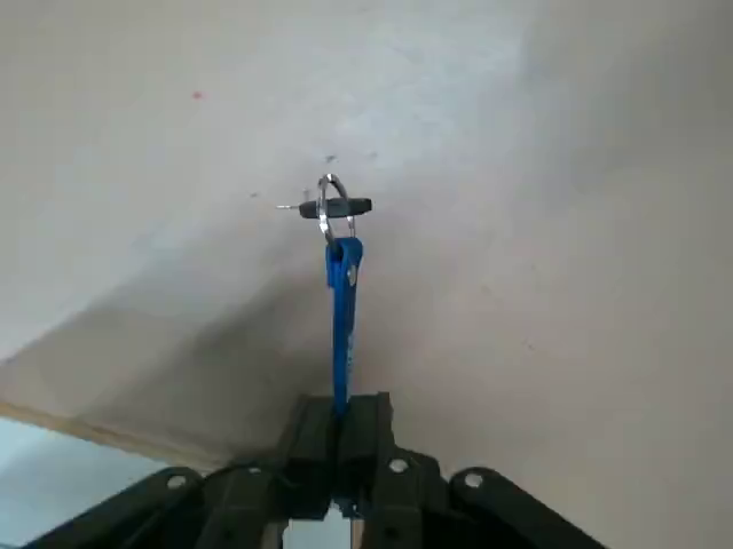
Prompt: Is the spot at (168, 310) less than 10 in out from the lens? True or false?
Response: false

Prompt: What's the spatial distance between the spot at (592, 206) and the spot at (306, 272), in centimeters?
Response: 22.8 cm

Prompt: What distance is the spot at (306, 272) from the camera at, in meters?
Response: 0.341 m

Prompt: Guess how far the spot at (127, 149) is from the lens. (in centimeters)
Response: 31.2 cm

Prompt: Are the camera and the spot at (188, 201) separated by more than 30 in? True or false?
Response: false

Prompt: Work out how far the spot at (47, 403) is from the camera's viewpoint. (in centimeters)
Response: 35.3 cm

